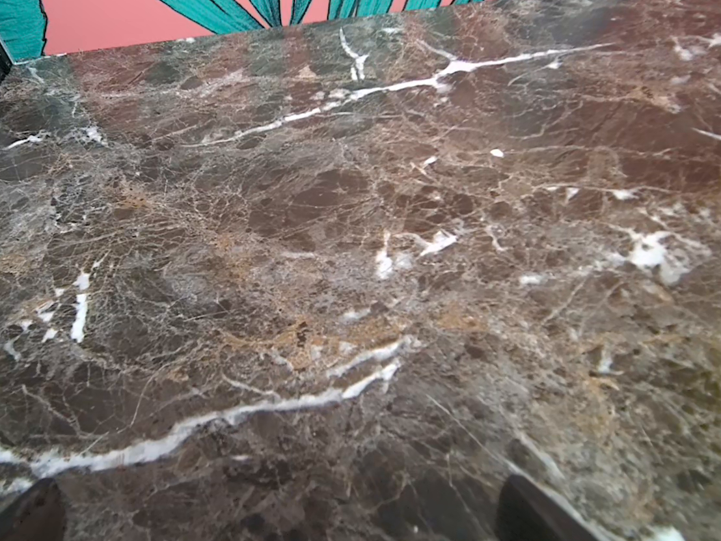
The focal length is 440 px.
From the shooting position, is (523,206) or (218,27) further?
(218,27)

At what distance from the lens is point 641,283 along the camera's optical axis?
205 mm

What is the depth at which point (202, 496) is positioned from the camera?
0.481ft

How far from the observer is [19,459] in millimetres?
149

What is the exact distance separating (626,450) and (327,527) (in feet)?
0.334

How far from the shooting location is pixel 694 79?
0.975 feet

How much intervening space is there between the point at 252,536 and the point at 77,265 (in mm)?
151

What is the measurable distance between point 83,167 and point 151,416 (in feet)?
0.564

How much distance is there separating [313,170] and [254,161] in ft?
0.121

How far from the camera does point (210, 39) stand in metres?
0.346

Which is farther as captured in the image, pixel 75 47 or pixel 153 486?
pixel 75 47

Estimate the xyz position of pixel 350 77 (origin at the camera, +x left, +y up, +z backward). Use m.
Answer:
(0.010, 0.126, -0.304)

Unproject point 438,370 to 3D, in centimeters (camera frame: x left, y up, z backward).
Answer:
(-2.8, -3.6, -17.8)

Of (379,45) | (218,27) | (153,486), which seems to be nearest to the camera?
(153,486)

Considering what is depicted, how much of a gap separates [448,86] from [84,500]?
0.287 meters

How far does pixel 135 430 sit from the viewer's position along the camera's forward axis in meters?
0.158

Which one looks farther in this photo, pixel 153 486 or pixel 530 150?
pixel 530 150

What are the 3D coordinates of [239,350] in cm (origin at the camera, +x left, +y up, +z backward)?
(5.2, -3.1, -17.9)

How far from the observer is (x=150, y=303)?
19.1cm

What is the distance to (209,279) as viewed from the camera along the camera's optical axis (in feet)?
0.657

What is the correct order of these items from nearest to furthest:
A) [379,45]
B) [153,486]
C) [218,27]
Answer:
[153,486]
[379,45]
[218,27]

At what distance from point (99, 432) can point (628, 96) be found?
0.327 metres

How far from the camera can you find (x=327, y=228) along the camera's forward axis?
221mm
